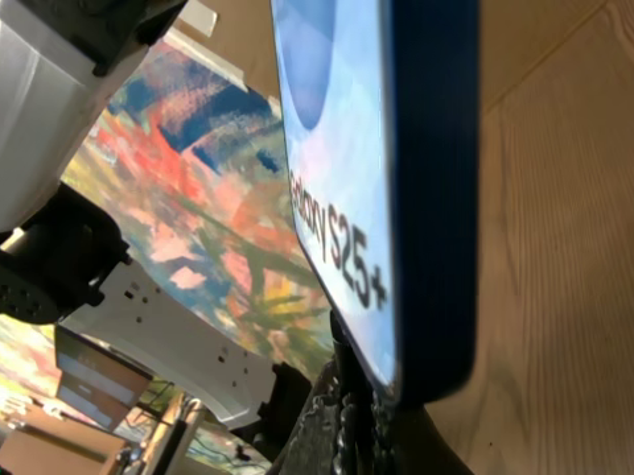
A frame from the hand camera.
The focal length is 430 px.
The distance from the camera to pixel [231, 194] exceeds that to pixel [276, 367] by 63.0 cm.
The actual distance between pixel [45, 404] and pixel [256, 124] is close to 274.3 cm.
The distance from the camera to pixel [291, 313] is 139.9 cm.
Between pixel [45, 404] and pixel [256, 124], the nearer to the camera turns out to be pixel [256, 124].
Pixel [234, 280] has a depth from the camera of 136.2 cm.
